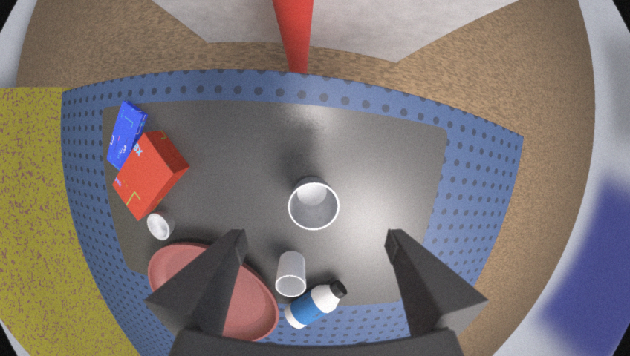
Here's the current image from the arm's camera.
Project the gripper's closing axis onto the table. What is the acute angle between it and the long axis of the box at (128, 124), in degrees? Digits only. 57
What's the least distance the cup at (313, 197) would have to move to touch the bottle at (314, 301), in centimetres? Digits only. 12.4
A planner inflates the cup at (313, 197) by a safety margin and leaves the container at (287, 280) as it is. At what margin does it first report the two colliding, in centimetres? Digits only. 7.4
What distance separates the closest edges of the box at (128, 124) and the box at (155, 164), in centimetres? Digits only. 0.5
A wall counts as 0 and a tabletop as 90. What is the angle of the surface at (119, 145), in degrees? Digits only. 90
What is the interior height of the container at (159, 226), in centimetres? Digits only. 2.0
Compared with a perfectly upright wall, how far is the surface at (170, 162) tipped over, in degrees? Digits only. 1
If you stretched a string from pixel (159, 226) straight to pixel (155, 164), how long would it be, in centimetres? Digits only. 13.4
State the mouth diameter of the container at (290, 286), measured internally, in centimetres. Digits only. 3.9
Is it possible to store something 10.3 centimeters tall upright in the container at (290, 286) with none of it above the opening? no
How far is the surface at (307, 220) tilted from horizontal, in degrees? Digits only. 86
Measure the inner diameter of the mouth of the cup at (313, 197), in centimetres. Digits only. 5.3
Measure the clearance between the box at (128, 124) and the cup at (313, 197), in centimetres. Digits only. 25.2
